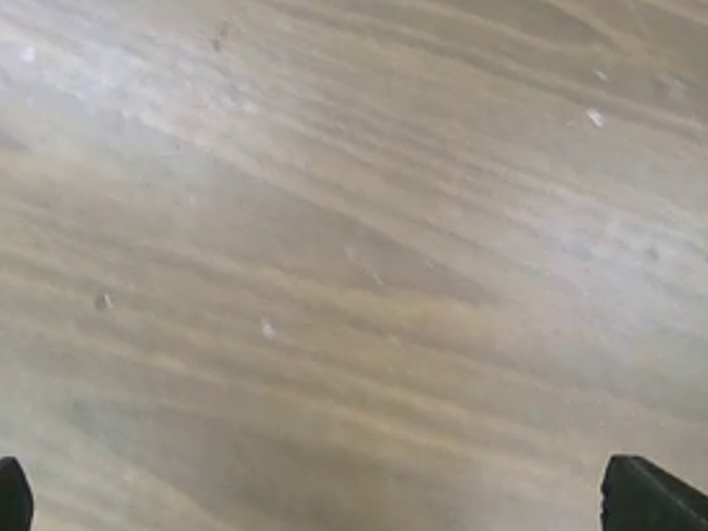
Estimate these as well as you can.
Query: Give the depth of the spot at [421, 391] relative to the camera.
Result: 271mm
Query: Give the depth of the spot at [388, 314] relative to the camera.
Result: 271mm
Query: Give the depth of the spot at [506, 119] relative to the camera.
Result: 269mm
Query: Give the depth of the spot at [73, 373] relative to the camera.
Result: 274mm
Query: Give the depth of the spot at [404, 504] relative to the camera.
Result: 272mm
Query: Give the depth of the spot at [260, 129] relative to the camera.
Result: 271mm
